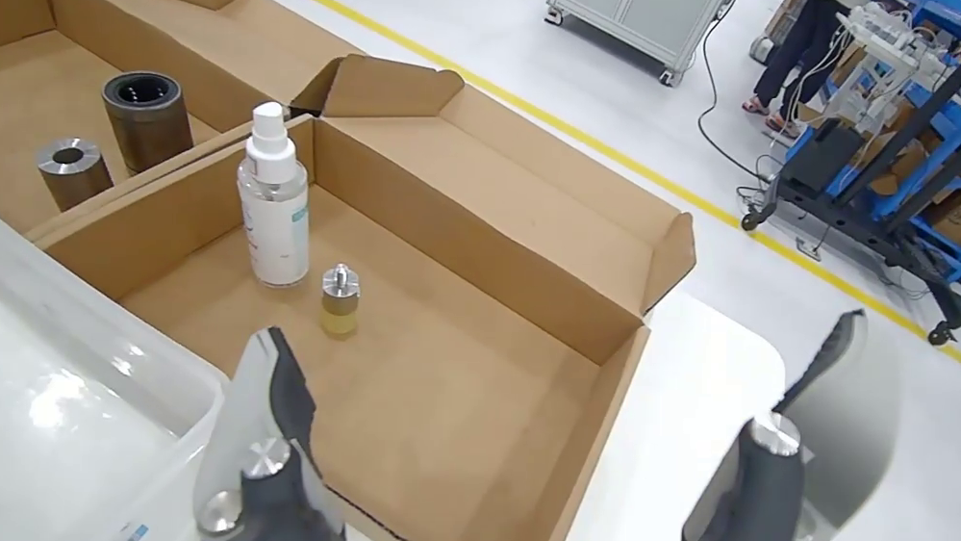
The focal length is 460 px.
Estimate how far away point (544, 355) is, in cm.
40.0
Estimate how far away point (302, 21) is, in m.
0.596
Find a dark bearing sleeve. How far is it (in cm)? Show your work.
Pixel: (144, 121)
Edge pixels: (113, 129), (185, 103)
Apparent size = √((185 − 113)² + (129 − 103)²) = 77 px
Actual size ≈ 5.3 cm
Depth = focal length × actual size / apparent size = 460 × 5.3 / 77 = 31.7 cm
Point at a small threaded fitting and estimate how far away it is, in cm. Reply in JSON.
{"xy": [336, 304], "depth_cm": 31.7}
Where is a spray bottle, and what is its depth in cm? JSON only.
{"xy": [273, 214], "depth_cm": 29.5}
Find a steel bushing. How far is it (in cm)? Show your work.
Pixel: (74, 172)
Edge pixels: (46, 183), (102, 154)
Apparent size = √((102 − 46)² + (183 − 154)²) = 63 px
Actual size ≈ 3.9 cm
Depth = focal length × actual size / apparent size = 460 × 3.9 / 63 = 28.5 cm
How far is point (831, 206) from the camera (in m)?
2.002
